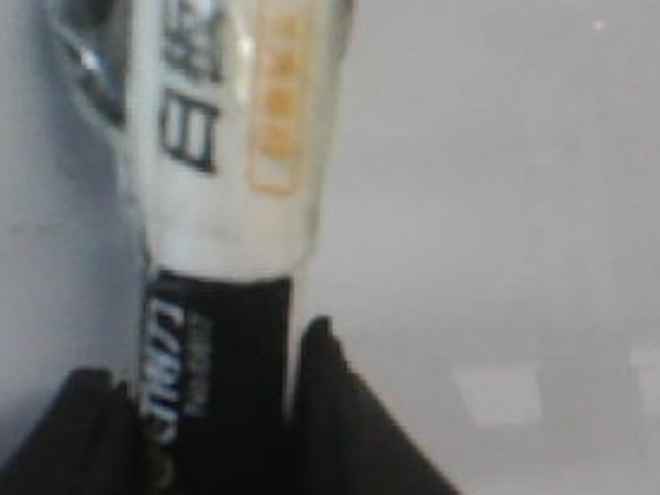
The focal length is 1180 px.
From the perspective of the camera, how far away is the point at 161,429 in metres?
0.11

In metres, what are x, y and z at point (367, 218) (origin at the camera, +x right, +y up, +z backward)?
(0.004, 0.003, -0.136)

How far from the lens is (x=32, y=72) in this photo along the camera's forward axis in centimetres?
12.1

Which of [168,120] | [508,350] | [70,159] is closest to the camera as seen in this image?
[168,120]

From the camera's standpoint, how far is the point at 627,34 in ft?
0.43

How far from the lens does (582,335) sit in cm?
14.9

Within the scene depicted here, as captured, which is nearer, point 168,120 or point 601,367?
point 168,120

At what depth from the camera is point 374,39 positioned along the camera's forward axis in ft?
0.42

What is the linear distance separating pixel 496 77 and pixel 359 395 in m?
0.04

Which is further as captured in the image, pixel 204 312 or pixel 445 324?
pixel 445 324

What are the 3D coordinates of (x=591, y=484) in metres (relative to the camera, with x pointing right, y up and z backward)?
(0.034, -0.031, -0.160)

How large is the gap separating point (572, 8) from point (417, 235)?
31 mm

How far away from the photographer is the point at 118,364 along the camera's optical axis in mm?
137

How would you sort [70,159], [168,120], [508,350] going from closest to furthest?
[168,120]
[70,159]
[508,350]

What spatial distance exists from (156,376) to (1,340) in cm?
3.6

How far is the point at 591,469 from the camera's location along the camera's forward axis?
15.9 cm

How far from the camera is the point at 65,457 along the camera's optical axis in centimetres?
9.2

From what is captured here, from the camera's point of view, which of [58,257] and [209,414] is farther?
[58,257]

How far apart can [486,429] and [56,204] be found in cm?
6.2

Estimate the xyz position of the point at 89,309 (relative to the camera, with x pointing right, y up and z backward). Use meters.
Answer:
(-0.028, -0.007, -0.134)

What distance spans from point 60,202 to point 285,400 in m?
0.04

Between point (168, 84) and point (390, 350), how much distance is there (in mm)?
58

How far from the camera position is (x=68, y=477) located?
8.9 centimetres
